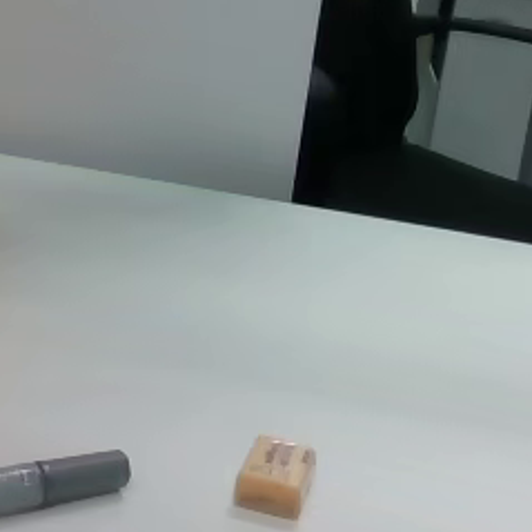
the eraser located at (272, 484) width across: 2.3 cm
